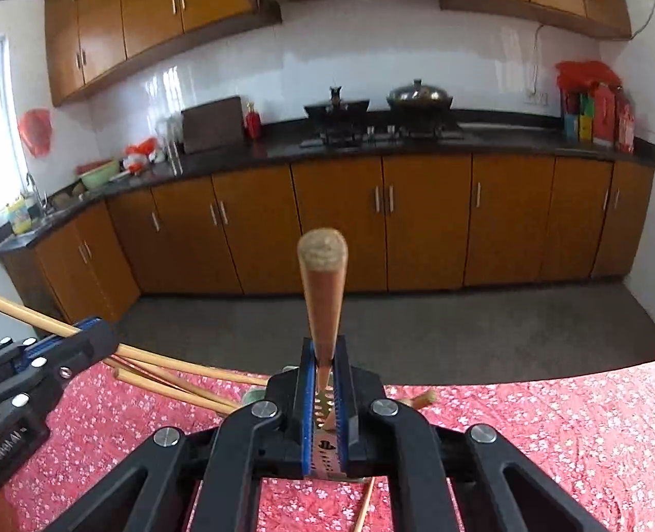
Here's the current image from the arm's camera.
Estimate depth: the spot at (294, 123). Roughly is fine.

67 in.

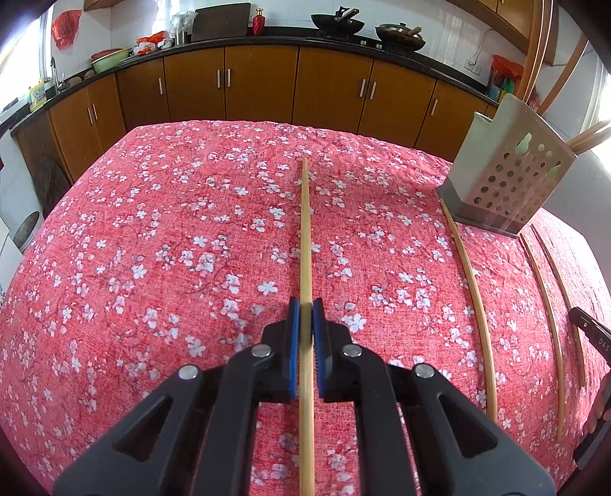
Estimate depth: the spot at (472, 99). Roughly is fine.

36 in.

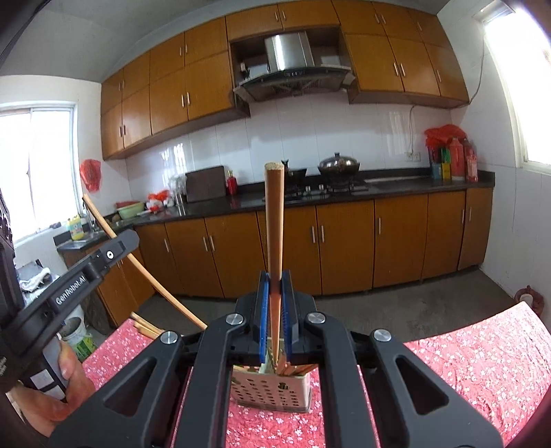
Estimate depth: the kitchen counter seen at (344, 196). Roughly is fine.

49 in.

